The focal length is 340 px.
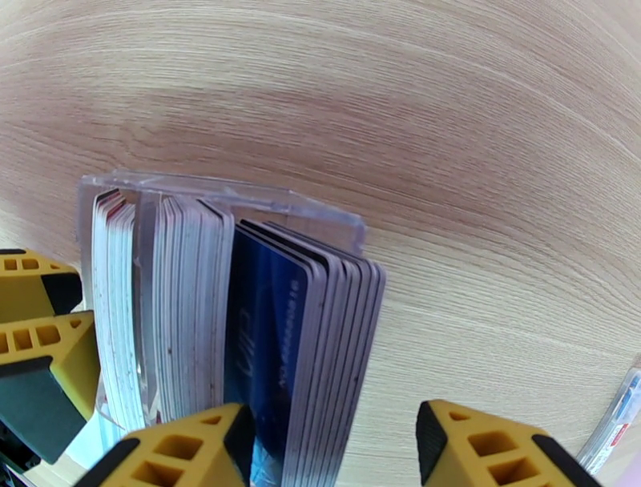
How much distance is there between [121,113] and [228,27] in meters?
0.066

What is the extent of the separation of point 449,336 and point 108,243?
0.149 meters

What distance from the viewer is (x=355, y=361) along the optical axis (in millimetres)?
72

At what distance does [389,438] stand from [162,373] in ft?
0.446

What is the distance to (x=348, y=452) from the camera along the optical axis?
0.545ft

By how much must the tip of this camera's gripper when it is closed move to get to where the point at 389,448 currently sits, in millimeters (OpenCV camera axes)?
(31, 64, 77)

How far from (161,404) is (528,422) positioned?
0.211 metres

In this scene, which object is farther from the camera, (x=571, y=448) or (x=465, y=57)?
(x=571, y=448)

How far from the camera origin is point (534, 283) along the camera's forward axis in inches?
5.91

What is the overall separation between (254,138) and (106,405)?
0.128 metres

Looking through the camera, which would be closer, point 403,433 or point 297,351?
point 297,351

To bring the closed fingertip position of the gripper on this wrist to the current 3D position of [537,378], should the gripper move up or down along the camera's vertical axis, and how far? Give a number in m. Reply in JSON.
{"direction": "down", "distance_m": 0.028}

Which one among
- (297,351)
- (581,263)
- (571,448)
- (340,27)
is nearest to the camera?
(297,351)

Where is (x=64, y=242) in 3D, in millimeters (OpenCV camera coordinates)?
(-148, -5, 139)

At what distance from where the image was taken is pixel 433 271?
147mm

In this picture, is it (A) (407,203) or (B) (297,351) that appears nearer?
(B) (297,351)

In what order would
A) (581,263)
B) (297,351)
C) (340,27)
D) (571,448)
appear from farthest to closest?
1. (571,448)
2. (581,263)
3. (340,27)
4. (297,351)

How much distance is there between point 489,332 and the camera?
0.507 feet

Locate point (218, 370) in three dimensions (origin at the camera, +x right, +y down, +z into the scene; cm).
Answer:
(-3.0, 3.2, 8.3)

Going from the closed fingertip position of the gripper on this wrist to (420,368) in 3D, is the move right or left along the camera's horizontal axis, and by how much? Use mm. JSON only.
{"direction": "right", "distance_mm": 42}

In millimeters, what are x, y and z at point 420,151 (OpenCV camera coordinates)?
(38, -43, 137)

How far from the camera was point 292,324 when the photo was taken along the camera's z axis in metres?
0.069

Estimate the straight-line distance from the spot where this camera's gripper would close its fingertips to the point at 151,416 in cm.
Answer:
7.0

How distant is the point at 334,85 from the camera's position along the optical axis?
5.15 inches

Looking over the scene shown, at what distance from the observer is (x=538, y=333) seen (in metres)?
0.156

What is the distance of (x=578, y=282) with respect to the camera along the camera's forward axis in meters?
0.151

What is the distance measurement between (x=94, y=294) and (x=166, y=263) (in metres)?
0.040
